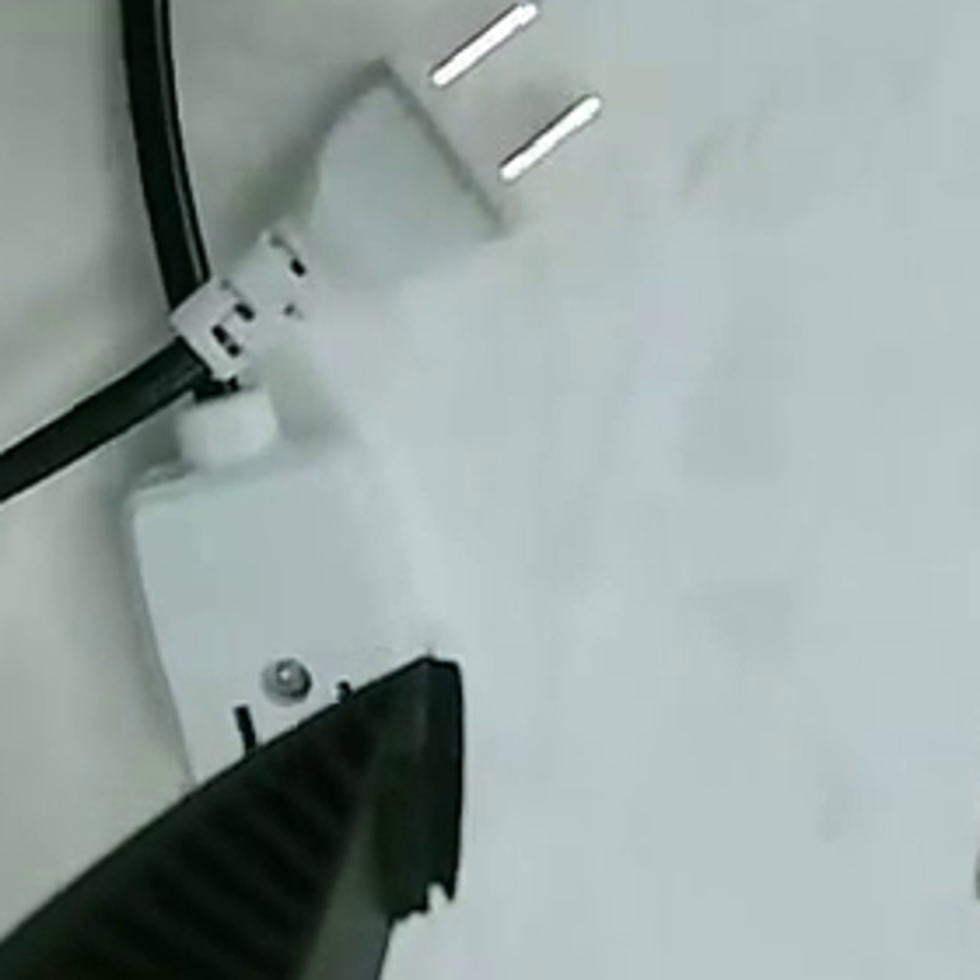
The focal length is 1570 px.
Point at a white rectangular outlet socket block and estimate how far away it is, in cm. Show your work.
Location: (267, 561)
Endpoints: (153, 636), (401, 561)
Size in pixels = sqrt((401 - 153)^2 + (636 - 561)^2) = 259 px
Real size: about 3.0 cm
Depth = focal length * real size / size in pixels = 1570 * 3.0 / 259 = 18.2 cm
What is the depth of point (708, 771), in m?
0.212
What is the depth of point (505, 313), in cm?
19.3
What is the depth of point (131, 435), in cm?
19.3
